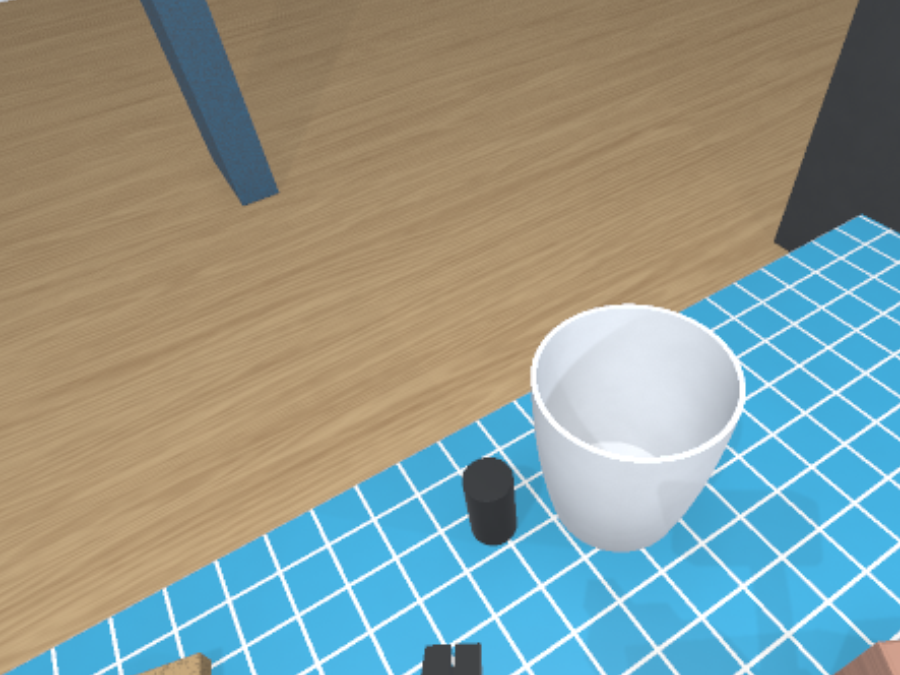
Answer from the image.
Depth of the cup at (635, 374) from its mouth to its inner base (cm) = 10
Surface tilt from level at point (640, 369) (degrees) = 86
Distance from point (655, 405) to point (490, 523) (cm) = 11
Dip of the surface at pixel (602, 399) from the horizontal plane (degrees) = 83
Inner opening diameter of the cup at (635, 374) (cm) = 9
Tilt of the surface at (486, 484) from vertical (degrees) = 90
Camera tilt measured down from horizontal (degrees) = 44
